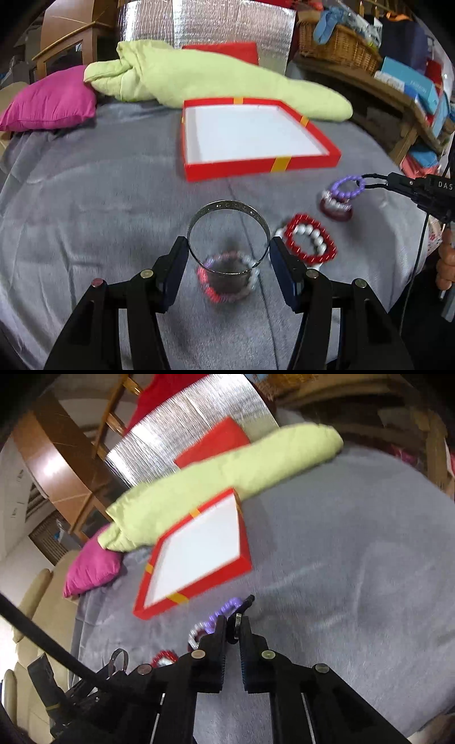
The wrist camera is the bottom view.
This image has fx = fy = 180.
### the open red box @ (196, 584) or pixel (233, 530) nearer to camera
open red box @ (196, 584)

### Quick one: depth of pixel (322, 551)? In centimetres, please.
19.1

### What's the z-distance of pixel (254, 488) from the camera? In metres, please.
0.380

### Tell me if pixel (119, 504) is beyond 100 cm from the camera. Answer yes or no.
no

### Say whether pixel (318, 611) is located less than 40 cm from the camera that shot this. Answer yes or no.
yes

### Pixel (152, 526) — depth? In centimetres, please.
47.3

